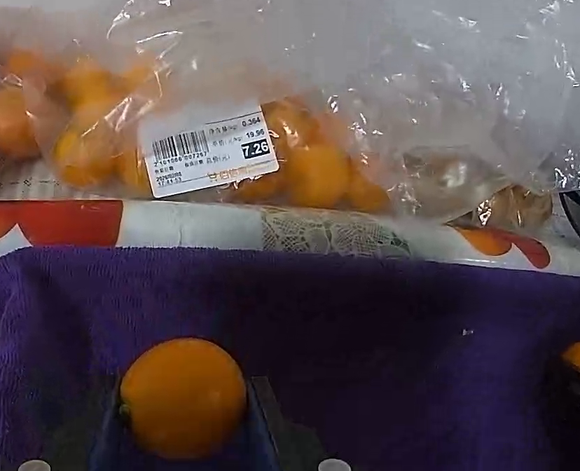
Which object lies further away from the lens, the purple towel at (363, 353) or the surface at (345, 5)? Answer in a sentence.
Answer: Out of the purple towel at (363, 353) and the surface at (345, 5), the one further from the camera is the surface at (345, 5).
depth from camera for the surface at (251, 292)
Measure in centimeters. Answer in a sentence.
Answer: From the lens, the surface at (251, 292) is about 14.9 centimeters away.
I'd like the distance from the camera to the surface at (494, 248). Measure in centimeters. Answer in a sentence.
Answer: The range from the camera to the surface at (494, 248) is 21.3 centimeters.
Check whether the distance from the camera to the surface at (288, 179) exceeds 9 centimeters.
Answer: Yes.
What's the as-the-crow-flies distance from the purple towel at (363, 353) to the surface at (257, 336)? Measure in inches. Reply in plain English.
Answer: Straight-line distance, the purple towel at (363, 353) to the surface at (257, 336): 2.0 inches.
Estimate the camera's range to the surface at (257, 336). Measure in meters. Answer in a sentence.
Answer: The surface at (257, 336) has a depth from the camera of 0.153 meters.
